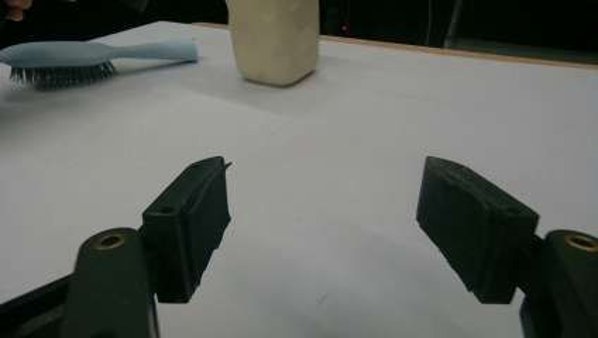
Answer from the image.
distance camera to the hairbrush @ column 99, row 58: 0.375 m
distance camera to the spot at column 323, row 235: 0.173 m
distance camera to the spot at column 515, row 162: 0.217 m
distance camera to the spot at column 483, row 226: 0.073 m
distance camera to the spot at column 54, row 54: 0.355 m
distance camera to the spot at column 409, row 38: 1.607 m
